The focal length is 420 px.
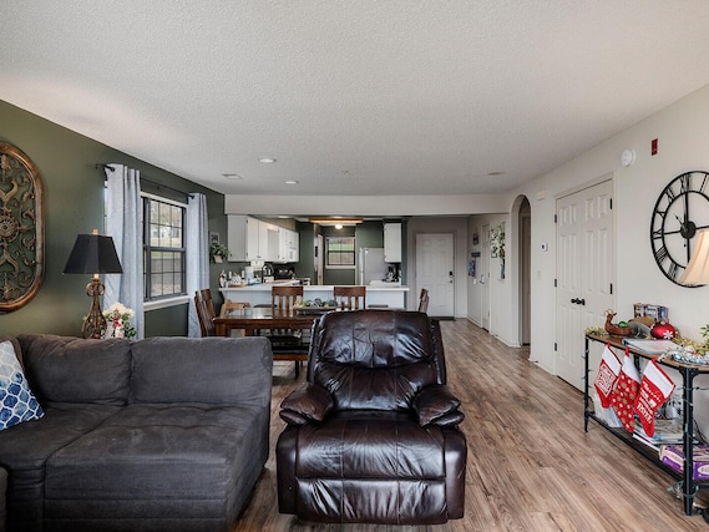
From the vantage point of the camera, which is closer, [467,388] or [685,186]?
[685,186]

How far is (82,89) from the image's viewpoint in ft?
9.22

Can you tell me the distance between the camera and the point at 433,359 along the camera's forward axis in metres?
2.69

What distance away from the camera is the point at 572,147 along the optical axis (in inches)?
156

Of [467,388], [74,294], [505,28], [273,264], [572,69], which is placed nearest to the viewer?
[505,28]

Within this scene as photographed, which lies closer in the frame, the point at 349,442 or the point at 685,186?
the point at 349,442

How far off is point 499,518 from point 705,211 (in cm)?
226

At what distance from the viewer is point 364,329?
2761 millimetres

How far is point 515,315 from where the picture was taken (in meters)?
6.48

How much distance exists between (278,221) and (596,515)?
24.8 ft

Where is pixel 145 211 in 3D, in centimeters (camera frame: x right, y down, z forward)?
(-239, -63, 494)

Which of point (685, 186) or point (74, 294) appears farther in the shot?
point (74, 294)

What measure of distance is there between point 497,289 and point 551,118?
434 cm

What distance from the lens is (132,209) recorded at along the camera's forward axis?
4.25 metres

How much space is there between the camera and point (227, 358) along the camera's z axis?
8.64ft

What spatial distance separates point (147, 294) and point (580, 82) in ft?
15.4

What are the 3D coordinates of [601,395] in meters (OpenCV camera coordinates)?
(1.79, 0.94, 2.98)

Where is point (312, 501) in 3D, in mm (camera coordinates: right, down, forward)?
(-202, 1141, 2050)

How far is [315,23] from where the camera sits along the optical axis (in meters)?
1.98

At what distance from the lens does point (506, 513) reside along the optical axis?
2.19 meters

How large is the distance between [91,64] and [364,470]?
2.65 metres

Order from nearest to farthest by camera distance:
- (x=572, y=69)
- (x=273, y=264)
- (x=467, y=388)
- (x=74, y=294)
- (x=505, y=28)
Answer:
(x=505, y=28)
(x=572, y=69)
(x=74, y=294)
(x=467, y=388)
(x=273, y=264)

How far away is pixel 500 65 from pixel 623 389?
2.21 meters
